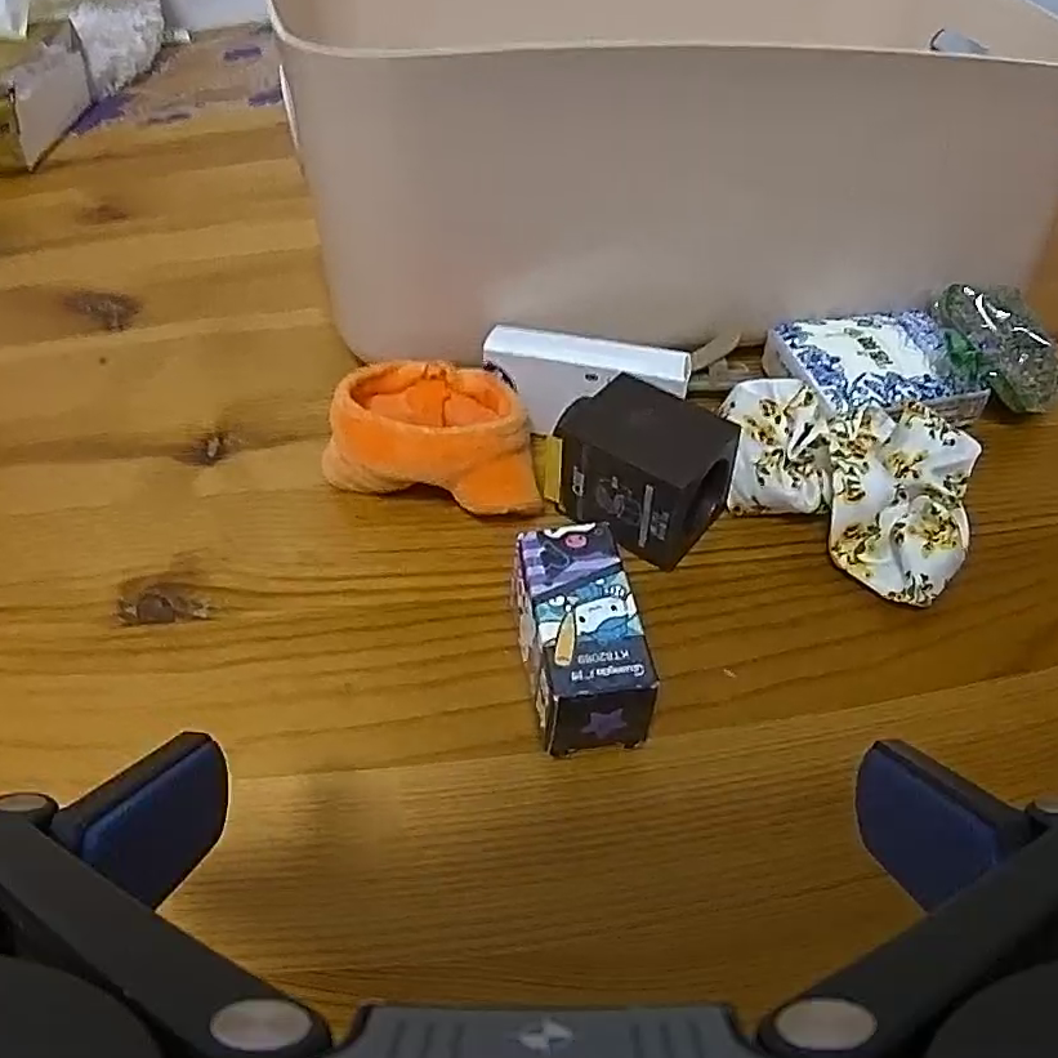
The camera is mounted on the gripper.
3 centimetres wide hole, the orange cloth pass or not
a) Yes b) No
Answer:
b
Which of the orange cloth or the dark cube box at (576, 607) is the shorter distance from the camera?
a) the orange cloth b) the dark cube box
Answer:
b
